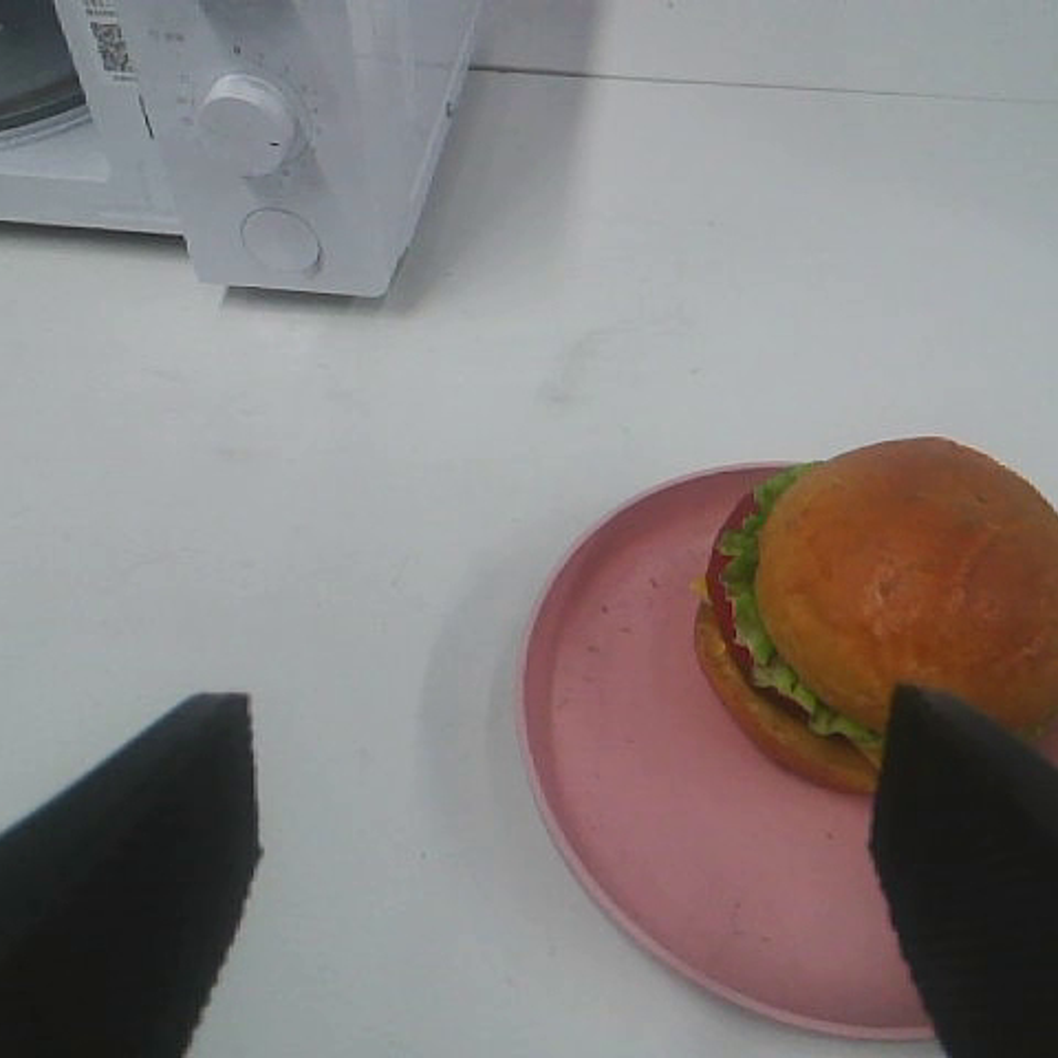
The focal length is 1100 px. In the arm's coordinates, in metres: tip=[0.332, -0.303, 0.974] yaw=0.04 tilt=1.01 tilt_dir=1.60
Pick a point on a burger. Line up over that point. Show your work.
Burger: pixel (895, 600)
Spot straight below the gripper: below the image
Error right in the image ≈ 0.102 m
Error up in the image ≈ 0.115 m
Image right, in the arm's axes = (cos(yaw), sin(yaw)) = (cos(0.04), sin(0.04)) = (0.999, 0.040)
Image up, in the arm's axes = (-sin(yaw), cos(yaw)) = (-0.040, 0.999)
Move = error right × image right + error up × image up = 0.102 × (0.999, 0.040) + 0.115 × (-0.040, 0.999) = (0.097, 0.119) m
Target = tip + move = (0.332, -0.303) + (0.097, 0.119) = (0.429, -0.184) m
Distance to move = √(0.097² + 0.119²) = 0.154 m
Already lined up (within 0.02 m)? 0.154 ≥ 0.02, so no
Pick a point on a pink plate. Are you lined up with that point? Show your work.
Pink plate: pixel (620, 728)
Spot straight below the gripper: below the image
Error right in the image ≈ 0.030 m
Error up in the image ≈ 0.115 m
Image right, in the arm's axes = (cos(yaw), sin(yaw)) = (cos(0.04), sin(0.04)) = (0.999, 0.040)
Image up, in the arm's axes = (-sin(yaw), cos(yaw)) = (-0.040, 0.999)
Move = error right × image right + error up × image up = 0.030 × (0.999, 0.040) + 0.115 × (-0.040, 0.999) = (0.025, 0.116) m
Target = tip + move = (0.332, -0.303) + (0.025, 0.116) = (0.357, -0.187) m
Distance to move = √(0.025² + 0.116²) = 0.119 m
Lined up (within 0.02 m)? 0.119 ≥ 0.02, so no
